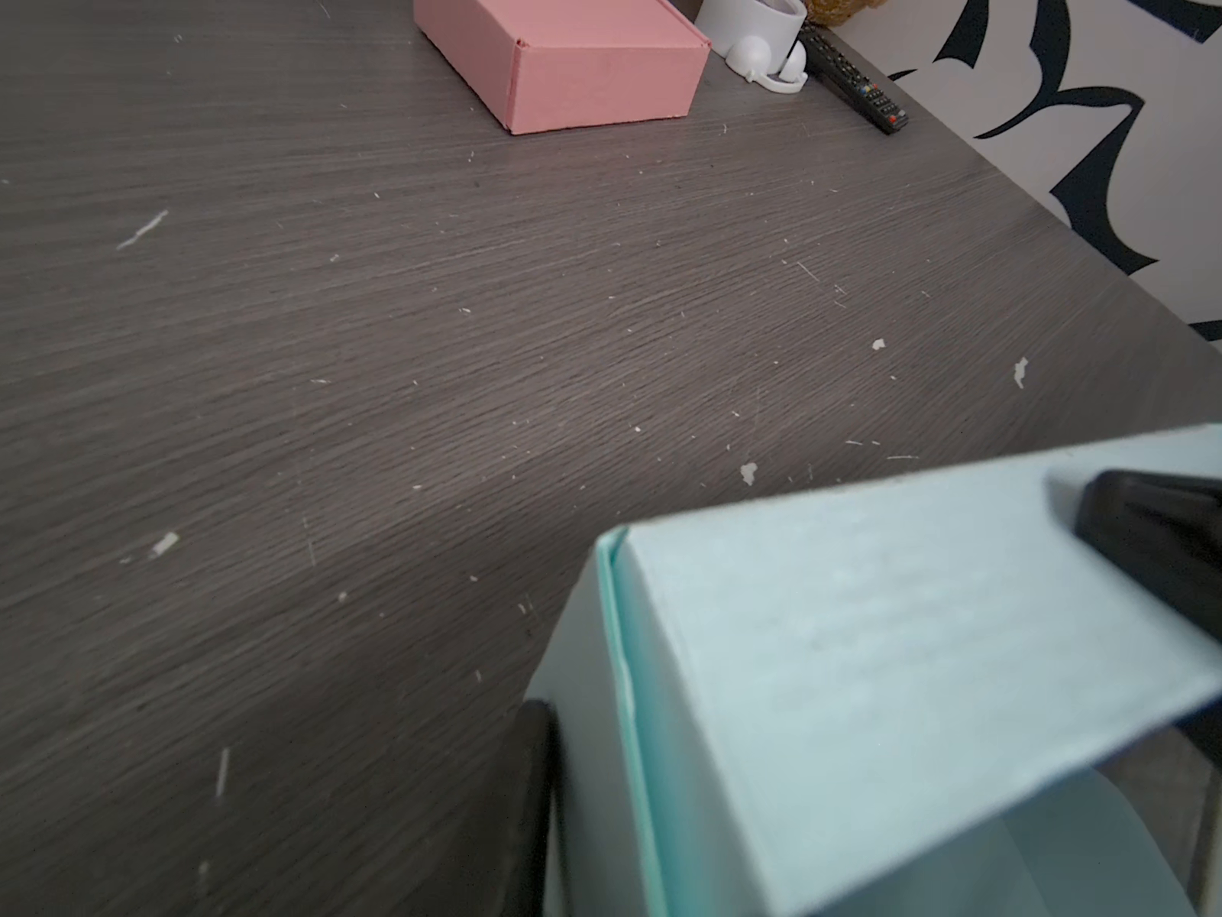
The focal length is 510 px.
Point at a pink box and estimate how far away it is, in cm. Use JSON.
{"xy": [559, 62], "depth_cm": 26.9}
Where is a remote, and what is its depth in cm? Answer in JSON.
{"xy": [829, 62], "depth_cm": 48.2}
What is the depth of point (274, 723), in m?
0.123
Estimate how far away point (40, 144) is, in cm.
18.7
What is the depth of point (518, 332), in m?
0.211
